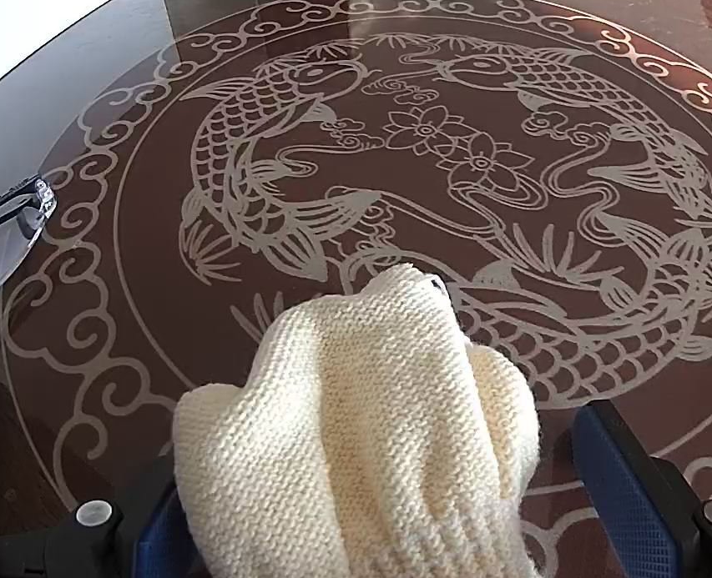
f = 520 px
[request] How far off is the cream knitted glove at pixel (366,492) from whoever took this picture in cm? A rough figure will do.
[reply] 8 centimeters
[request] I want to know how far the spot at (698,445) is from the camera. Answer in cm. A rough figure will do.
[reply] 12 centimeters
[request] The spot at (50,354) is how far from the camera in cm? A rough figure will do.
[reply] 15 centimeters
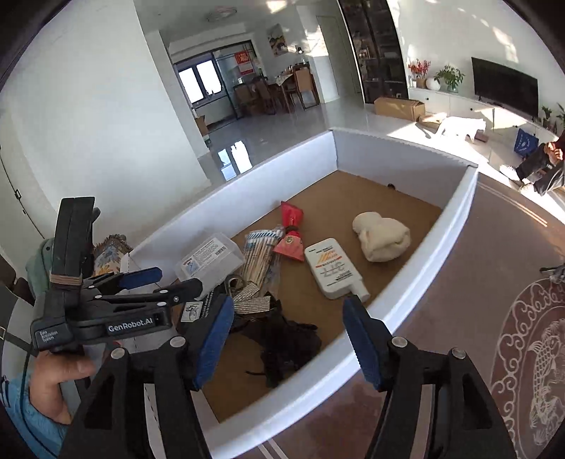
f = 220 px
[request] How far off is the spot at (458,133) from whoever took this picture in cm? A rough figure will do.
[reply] 166 centimeters
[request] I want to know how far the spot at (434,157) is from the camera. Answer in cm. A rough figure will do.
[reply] 28 centimeters
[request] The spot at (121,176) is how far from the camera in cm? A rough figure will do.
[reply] 159 centimeters
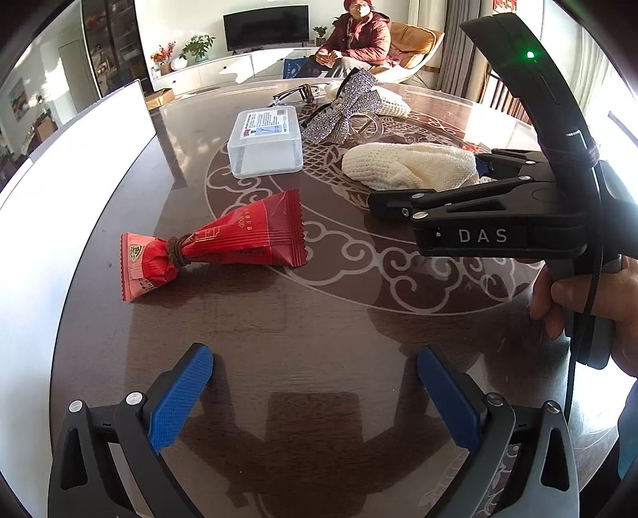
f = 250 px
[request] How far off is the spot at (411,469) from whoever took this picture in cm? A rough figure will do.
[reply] 9 centimeters
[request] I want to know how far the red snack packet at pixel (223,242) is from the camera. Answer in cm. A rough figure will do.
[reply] 13 centimeters
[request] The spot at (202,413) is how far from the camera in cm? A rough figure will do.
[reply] 11 centimeters
